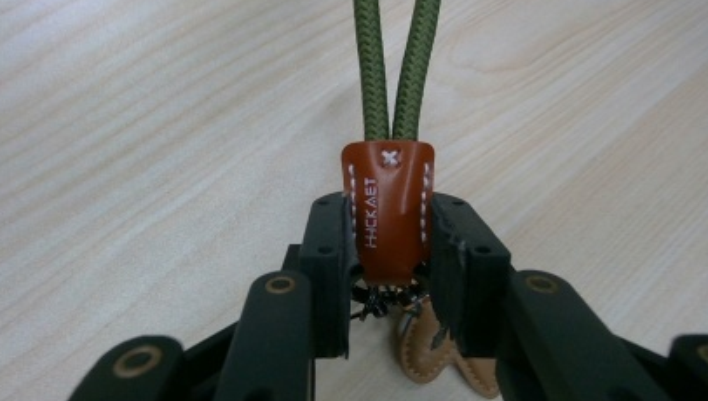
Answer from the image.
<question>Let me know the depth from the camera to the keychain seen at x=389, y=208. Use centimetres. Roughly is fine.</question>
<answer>About 9 centimetres.</answer>
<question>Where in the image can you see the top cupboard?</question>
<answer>Not in frame.</answer>
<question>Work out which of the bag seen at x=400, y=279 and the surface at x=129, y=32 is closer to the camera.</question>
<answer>Bag not visible.</answer>
